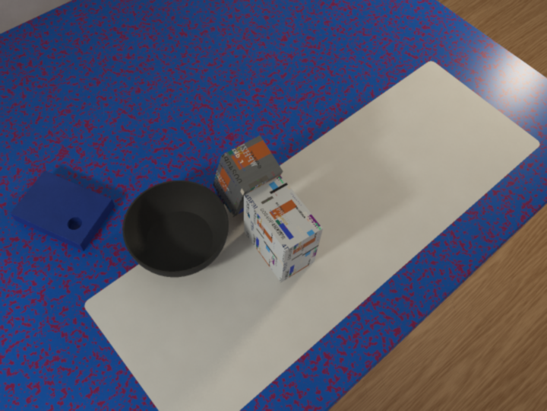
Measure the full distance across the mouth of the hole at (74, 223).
1.7 cm
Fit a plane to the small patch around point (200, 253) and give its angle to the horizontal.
0 degrees
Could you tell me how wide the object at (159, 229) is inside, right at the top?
11.8 cm
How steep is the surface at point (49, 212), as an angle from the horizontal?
0 degrees
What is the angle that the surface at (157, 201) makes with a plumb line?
28 degrees
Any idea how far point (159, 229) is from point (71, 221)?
10.6 cm
